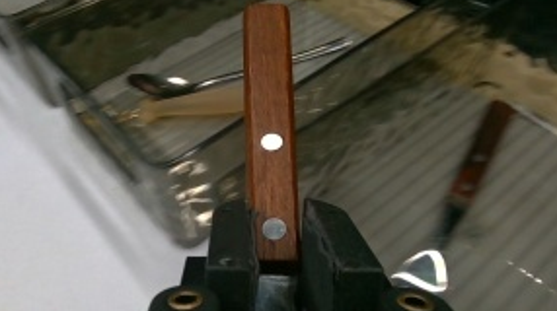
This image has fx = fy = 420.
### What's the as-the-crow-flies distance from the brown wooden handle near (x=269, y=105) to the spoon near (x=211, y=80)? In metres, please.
Approx. 0.23 metres

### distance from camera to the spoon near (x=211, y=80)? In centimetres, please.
Approx. 33 centimetres

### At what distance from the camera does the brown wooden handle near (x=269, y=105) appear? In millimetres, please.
Approx. 113 millimetres

